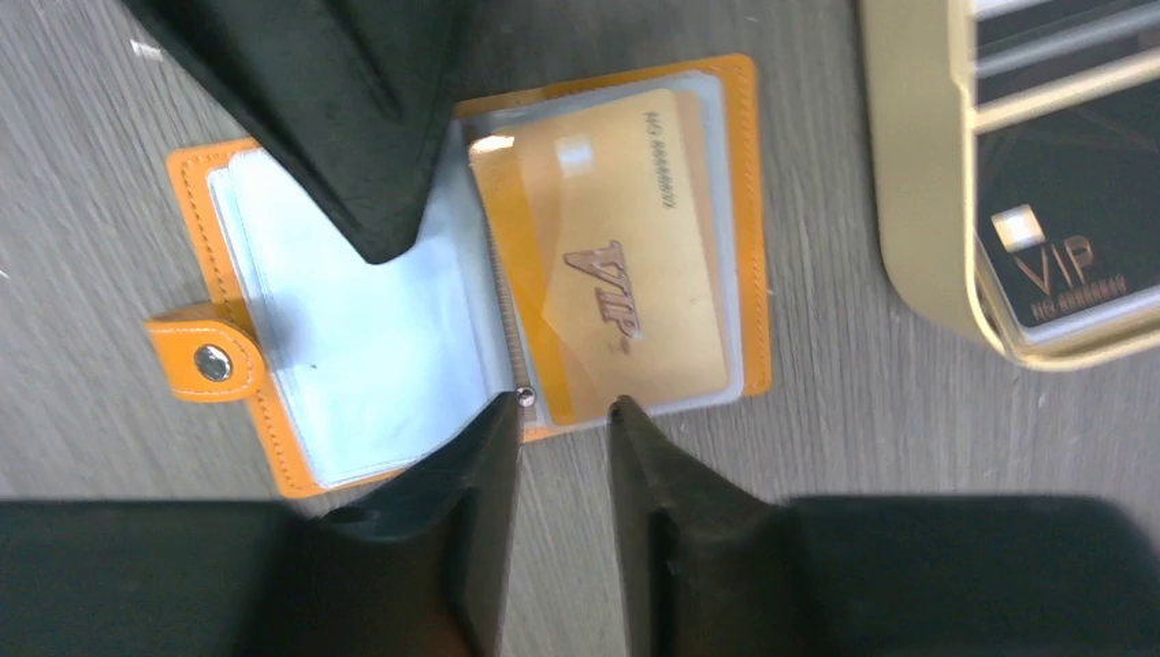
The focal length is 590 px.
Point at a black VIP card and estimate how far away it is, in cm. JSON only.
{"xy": [1069, 164], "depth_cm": 15.3}
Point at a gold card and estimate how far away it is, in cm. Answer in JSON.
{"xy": [582, 174], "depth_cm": 15.2}
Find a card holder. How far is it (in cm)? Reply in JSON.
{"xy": [368, 352], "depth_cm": 16.0}
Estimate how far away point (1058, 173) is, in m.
0.153
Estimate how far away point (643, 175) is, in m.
0.153
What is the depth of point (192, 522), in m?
0.033
